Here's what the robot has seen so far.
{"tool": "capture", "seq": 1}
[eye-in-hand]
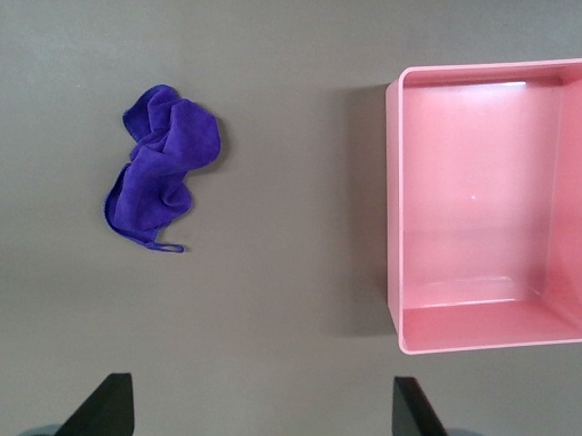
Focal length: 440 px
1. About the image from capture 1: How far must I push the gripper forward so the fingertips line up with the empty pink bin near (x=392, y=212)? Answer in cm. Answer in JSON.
{"result_cm": 37.1}
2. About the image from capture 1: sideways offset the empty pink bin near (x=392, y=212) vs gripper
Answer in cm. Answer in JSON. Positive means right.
{"right_cm": 12.9}
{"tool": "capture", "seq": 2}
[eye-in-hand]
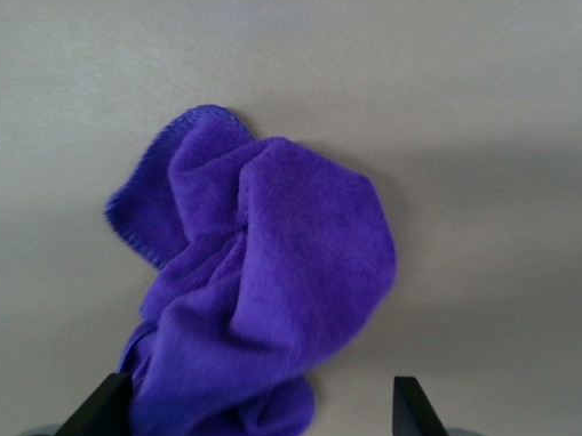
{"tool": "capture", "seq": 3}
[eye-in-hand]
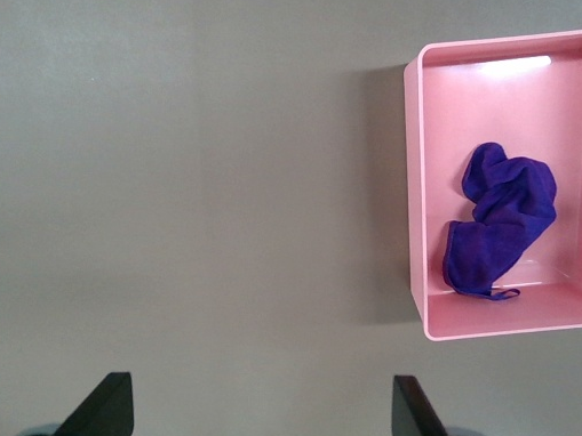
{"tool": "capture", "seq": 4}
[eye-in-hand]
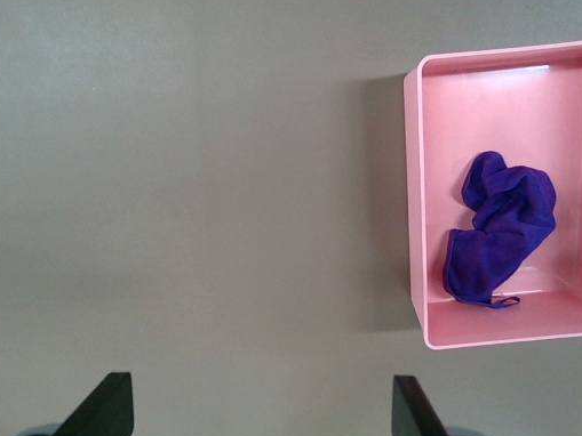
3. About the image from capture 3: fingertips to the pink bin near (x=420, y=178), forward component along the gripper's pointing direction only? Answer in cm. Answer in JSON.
{"result_cm": 31.3}
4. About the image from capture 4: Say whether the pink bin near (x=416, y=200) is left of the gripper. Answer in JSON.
{"result": false}
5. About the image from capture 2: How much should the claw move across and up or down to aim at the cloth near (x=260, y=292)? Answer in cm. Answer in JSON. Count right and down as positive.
{"right_cm": -0.1, "down_cm": -4.0}
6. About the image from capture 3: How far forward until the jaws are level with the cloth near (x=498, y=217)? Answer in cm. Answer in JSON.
{"result_cm": 36.5}
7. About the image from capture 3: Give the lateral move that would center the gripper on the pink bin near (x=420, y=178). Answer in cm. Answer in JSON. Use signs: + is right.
{"right_cm": 14.4}
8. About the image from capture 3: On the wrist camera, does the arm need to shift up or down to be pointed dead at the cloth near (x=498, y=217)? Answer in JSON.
{"result": "up"}
